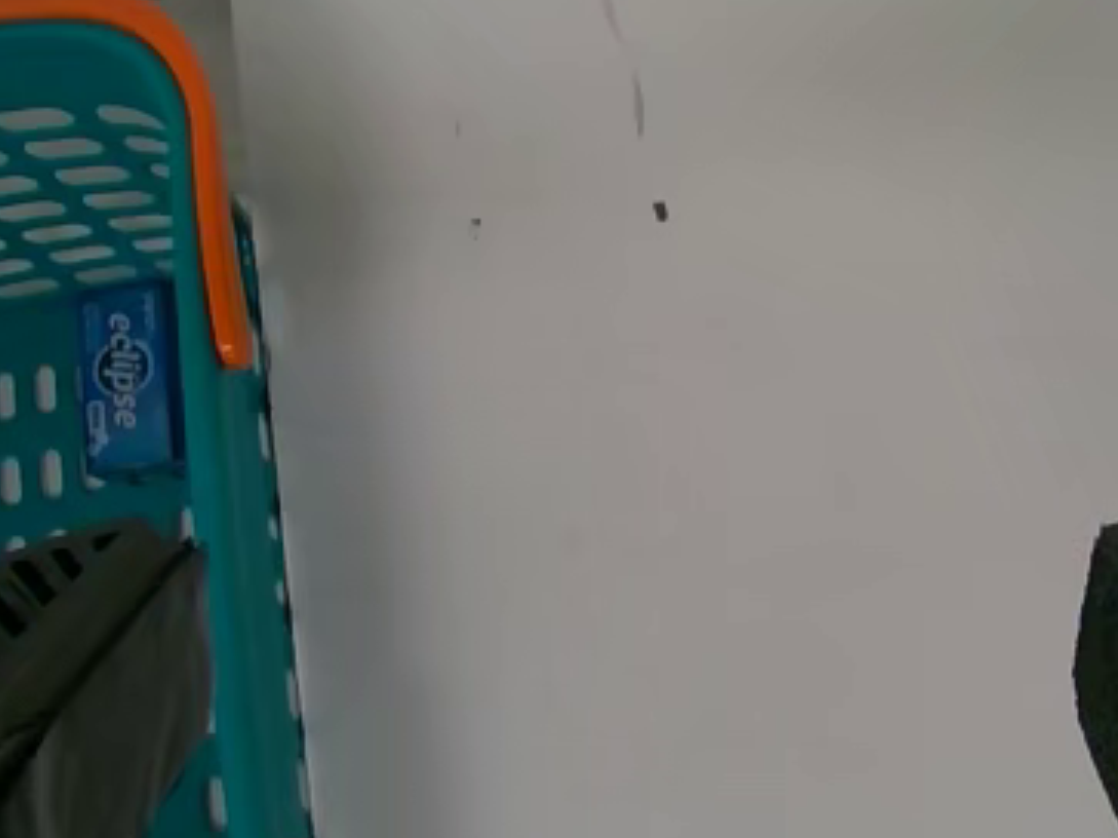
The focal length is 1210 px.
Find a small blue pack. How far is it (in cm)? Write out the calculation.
Pixel: (127, 377)
Edge pixels: (121, 289), (135, 476)
Apparent size = √((135 − 121)² + (476 − 289)²) = 188 px
Physical size ≈ 7.9 cm
Distance from the camera = focal length × physical size / apparent size = 1210 × 7.9 / 188 = 50.8 cm
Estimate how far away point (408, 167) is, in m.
0.382
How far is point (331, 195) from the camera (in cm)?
38.0
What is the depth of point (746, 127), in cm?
38.3
